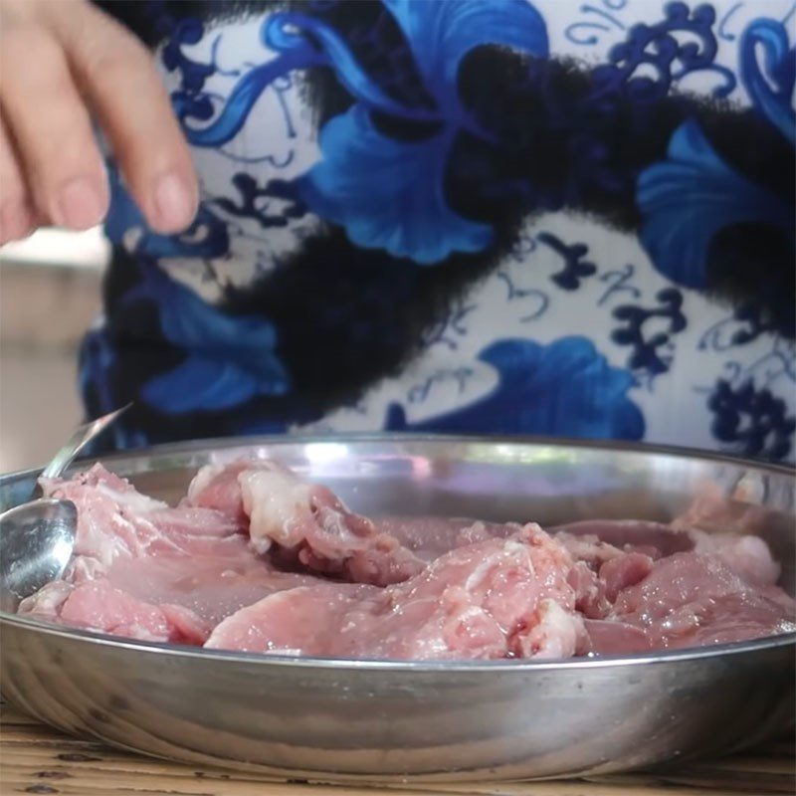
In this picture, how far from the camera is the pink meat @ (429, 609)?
I'd estimate 0.713 m.
